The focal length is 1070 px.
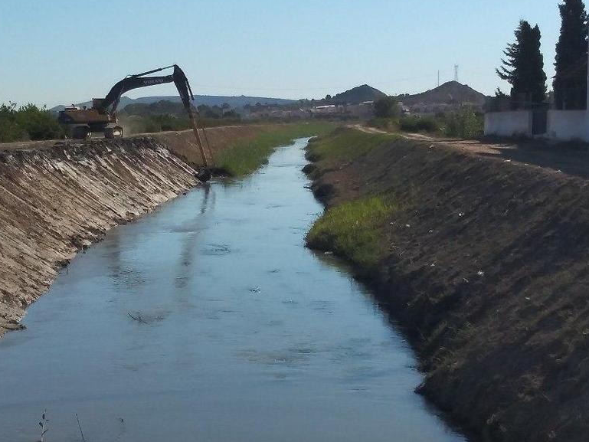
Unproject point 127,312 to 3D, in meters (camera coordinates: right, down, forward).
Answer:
(-3.11, 1.70, 19.77)

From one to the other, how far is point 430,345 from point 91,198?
71.9 feet

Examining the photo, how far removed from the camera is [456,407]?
514 inches

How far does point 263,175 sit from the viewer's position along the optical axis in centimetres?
6127

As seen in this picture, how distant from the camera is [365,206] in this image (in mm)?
32167

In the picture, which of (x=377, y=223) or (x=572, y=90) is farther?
(x=572, y=90)

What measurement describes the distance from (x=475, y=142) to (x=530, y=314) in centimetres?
3522

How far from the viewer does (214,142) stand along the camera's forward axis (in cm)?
7712

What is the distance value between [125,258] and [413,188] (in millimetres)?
10514

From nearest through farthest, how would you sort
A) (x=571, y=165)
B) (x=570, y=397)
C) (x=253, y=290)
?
(x=570, y=397), (x=253, y=290), (x=571, y=165)

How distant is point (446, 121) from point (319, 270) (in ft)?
183

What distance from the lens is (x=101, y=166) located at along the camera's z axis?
137 ft

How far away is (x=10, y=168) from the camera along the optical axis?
103 ft

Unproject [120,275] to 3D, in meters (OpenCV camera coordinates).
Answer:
(-3.91, 1.22, 23.85)

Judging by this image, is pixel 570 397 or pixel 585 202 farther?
pixel 585 202

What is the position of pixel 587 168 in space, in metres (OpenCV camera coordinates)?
(6.65, -1.19, 24.71)

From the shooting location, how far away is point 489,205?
77.0ft

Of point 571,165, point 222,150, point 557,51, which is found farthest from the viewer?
point 222,150

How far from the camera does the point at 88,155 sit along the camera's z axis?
4197 centimetres

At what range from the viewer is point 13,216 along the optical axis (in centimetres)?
2653

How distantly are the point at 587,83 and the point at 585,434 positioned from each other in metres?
28.5

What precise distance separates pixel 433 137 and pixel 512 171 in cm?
3750

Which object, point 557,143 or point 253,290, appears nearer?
point 253,290
